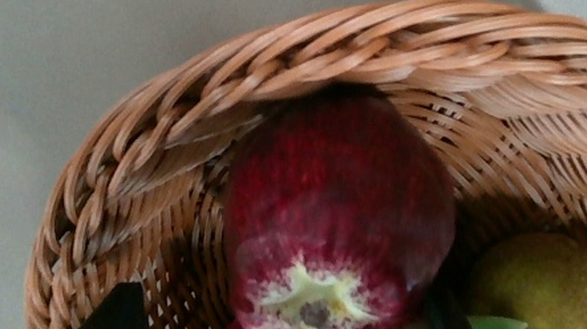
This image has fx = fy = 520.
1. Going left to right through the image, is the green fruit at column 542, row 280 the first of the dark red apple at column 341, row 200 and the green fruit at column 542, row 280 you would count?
no
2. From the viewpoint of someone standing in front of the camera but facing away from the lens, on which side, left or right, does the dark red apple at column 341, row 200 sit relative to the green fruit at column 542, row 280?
left
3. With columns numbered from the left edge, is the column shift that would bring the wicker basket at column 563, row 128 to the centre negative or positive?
negative
